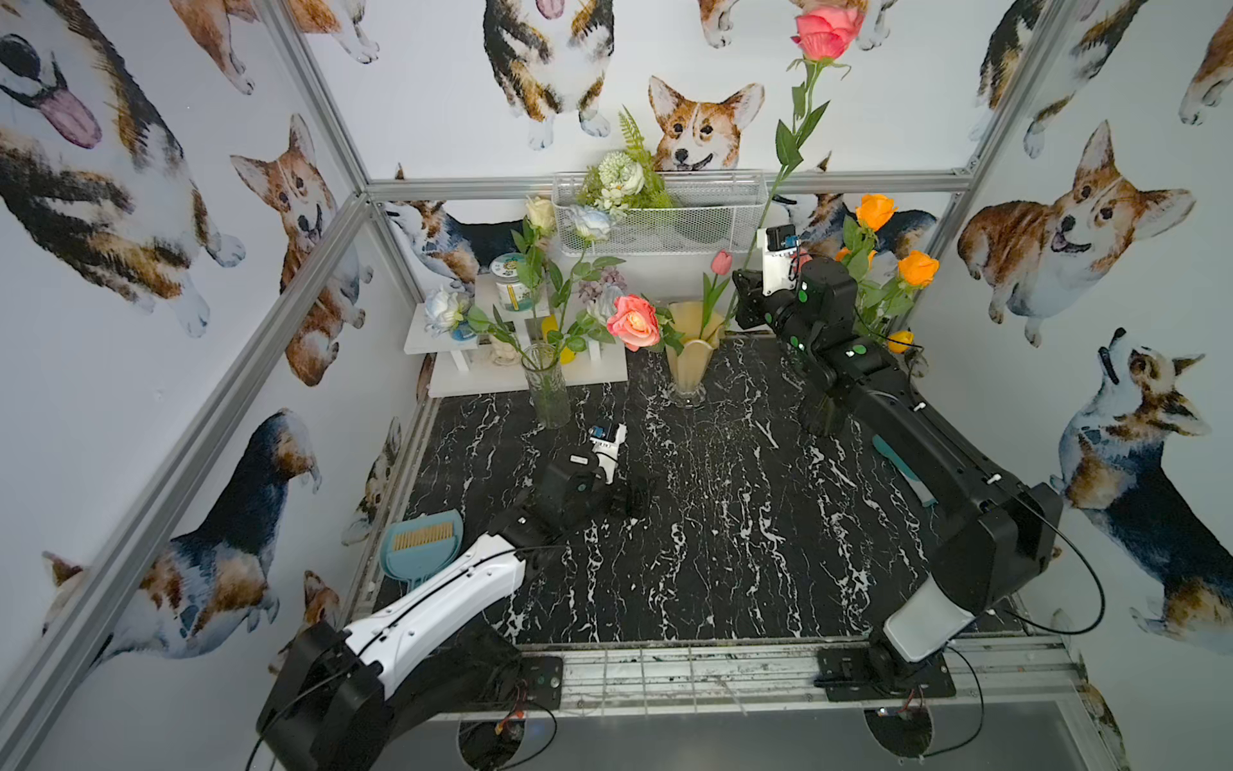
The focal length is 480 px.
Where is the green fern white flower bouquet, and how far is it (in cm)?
(627, 179), 78.9 cm
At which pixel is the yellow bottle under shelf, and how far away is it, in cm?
(567, 356), 115.4 cm
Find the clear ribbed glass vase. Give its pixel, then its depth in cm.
(552, 405), 101.1 cm
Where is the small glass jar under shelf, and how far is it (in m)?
(499, 353), 1.174 m
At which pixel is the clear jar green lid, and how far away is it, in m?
(511, 292), 0.933 m
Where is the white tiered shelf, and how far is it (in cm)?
(508, 335), 89.0 cm
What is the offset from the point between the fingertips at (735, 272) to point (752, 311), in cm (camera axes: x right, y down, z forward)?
1.1, 7.3, -7.3
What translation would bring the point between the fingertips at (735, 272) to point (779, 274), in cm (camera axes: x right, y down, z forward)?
4.3, 2.5, -9.7
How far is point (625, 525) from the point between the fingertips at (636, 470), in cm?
16.8
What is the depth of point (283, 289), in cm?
73.2
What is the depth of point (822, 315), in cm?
58.4
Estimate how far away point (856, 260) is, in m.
0.841
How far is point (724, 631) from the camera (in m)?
0.803
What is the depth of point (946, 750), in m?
0.708
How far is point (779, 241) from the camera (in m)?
0.632
